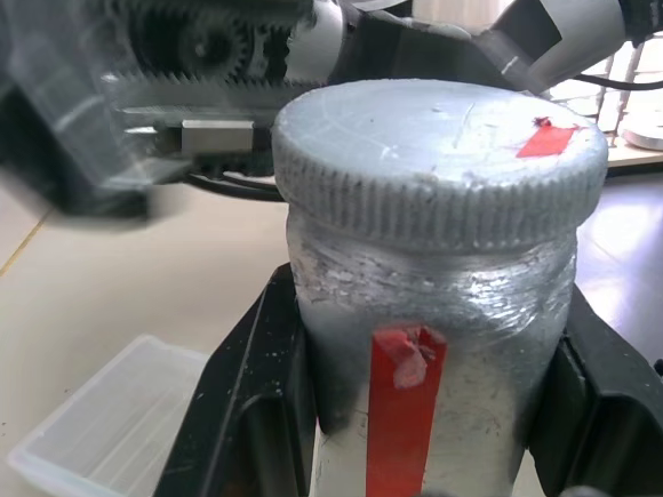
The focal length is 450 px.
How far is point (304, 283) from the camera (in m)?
0.06
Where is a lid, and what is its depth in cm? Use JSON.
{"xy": [448, 177], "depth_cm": 5.1}
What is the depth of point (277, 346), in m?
0.07
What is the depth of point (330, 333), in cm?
6.4
